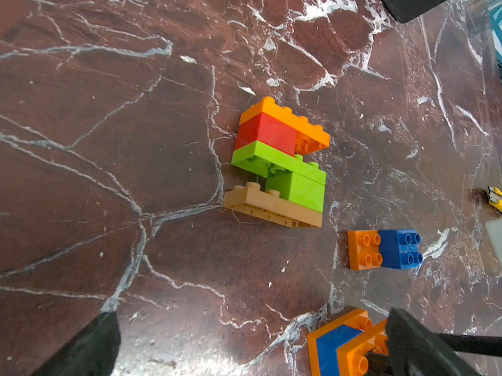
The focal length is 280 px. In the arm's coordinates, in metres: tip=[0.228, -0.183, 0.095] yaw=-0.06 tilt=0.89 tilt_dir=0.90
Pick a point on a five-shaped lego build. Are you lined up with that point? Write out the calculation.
Five-shaped lego build: pixel (341, 342)
Spot straight below the gripper: (168, 285)
Error right in the picture ≈ 0.116 m
Error up in the picture ≈ -0.042 m
Picture right, in the arm's axes = (cos(yaw), sin(yaw)) = (cos(-0.06), sin(-0.06)) = (0.998, -0.060)
Picture up, in the arm's axes = (-sin(yaw), cos(yaw)) = (0.060, 0.998)
Move = error right · picture right + error up · picture up = 0.116 · (0.998, -0.060) + (-0.042) · (0.060, 0.998) = (0.113, -0.049) m
Goal = tip + move = (0.228, -0.183) + (0.113, -0.049) = (0.341, -0.232) m
Distance to move = √(0.113² + (-0.049)²) = 0.123 m
Lined up (within 0.02 m)? 0.123 ≥ 0.02, so no
